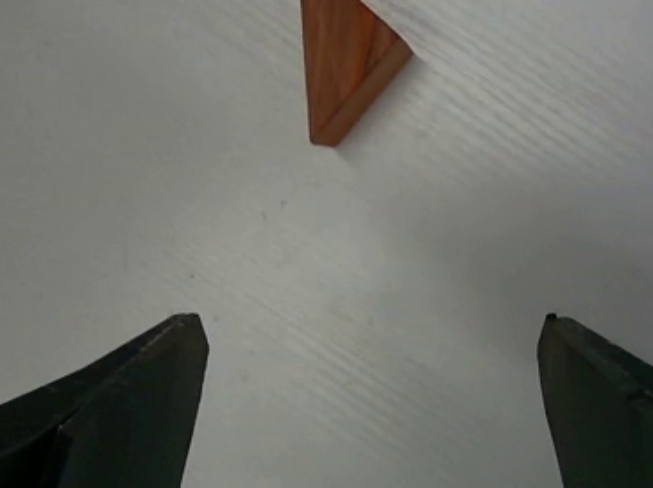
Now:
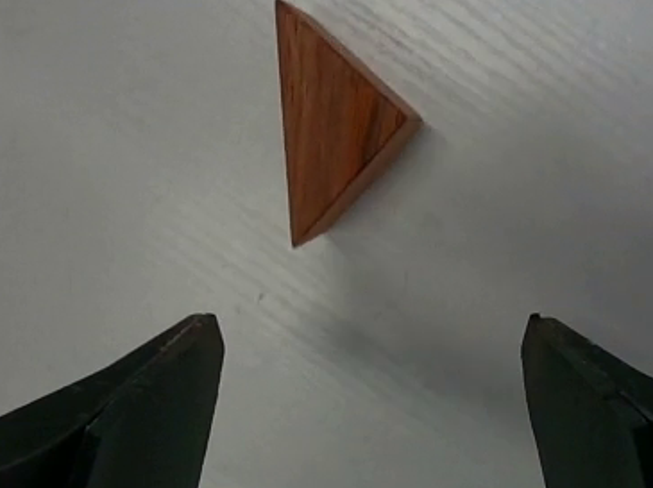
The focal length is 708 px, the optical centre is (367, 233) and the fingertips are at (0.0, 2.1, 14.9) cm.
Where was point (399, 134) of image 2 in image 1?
[394, 54]
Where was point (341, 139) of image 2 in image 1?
[348, 54]
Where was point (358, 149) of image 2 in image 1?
[362, 63]
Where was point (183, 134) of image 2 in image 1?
[221, 68]
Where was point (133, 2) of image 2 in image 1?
out of view
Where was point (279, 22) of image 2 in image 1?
out of view
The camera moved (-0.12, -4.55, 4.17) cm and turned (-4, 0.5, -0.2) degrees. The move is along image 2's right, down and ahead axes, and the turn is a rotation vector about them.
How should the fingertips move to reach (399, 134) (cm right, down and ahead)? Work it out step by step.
In image 1: (394, 54)
Lens distortion: small
With the camera's turn undone = (394, 54) rotated by (4, -0.5, 0.2) degrees = (389, 1)
Disparity in y = 1 - 134 = -133 px
Pixels from centre = 1 - 233 = -232 px
Depth = (focal length × move down - pixels from centre × move ahead) / disparity = (708 × (-4.55) - (-232) × 4.17) / (-133) = (-3221.4 - (-967.44)) / (-133) = -2253.96 / (-133) = 16.9 cm
Right of the camera = (x - centre x) × depth / focal length = (399 - 367) × 16.9 / 708 = 0.8 cm
Down from the camera = (y - centre y) × depth / focal length = (134 - 233) × 16.9 / 708 = -2.4 cm
Offset = (right, down, depth) - fingertips = (0.8, -2.4, 16.9) - (0.0, 2.1, 14.9) = (0.8, -4.5, 2.0) cm
Between the fingers? no
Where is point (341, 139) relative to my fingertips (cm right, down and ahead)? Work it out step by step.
In image 1: (348, 54)
Lens distortion: small
With the camera's turn undone = (348, 54) rotated by (4, -0.5, 0.2) degrees = (342, 0)
Disparity in y = 0 - 139 = -139 px
Pixels from centre = 0 - 233 = -233 px
Depth = (focal length × move down - pixels from centre × move ahead) / disparity = (708 × (-4.55) - (-233) × 4.17) / (-139) = (-3221.4 - (-971.61)) / (-139) = -2249.79 / (-139) = 16.2 cm
Right of the camera = (x - centre x) × depth / focal length = (341 - 367) × 16.2 / 708 = -0.6 cm
Down from the camera = (y - centre y) × depth / focal length = (139 - 233) × 16.2 / 708 = -2.2 cm
Offset = (right, down, depth) - fingertips = (-0.6, -2.2, 16.2) - (0.0, 2.1, 14.9) = (-0.6, -4.3, 1.3) cm
Between the fingers? no
